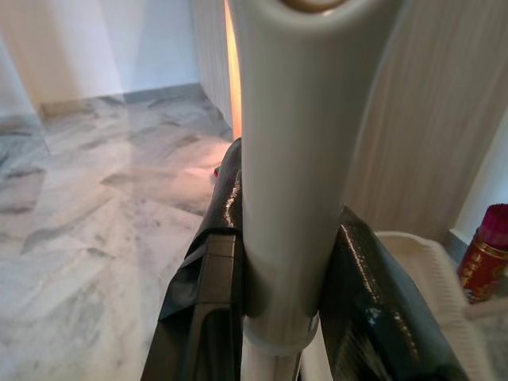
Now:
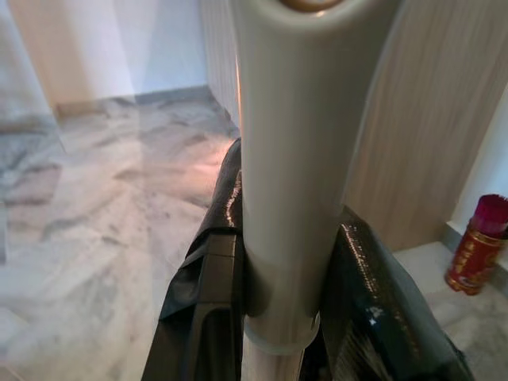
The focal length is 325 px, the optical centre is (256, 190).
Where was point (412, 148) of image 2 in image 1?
[416, 155]
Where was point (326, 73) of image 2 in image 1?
on the gripper
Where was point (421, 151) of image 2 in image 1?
[426, 158]
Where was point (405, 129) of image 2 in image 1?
[409, 136]
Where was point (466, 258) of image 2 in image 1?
[472, 270]
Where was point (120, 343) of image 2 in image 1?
[106, 368]
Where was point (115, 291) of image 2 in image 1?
[101, 309]
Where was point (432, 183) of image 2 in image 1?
[437, 191]
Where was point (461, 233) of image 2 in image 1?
[466, 243]
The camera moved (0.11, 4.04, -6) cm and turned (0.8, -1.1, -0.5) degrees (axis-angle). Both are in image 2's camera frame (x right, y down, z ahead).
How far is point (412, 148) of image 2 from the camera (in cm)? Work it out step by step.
In image 1: (416, 155)
Lens distortion: small
With the camera's turn undone = (416, 155) rotated by (-0.8, 1.1, 0.5) degrees = (424, 161)
Shift in y = 161 - 148 = 13 px
Pixels from centre = 161 - 190 = -29 px
Depth = (focal length * move down - pixels from centre * move ahead) / shift = (325 * 4.04 - (-29) * (-6)) / 13 = (1313 - 174) / 13 = 1139 / 13 = 87.6 cm
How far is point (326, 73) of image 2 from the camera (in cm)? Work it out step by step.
In image 1: it moves with the camera, so can't triangulate
Depth by eye: about 6.1 cm
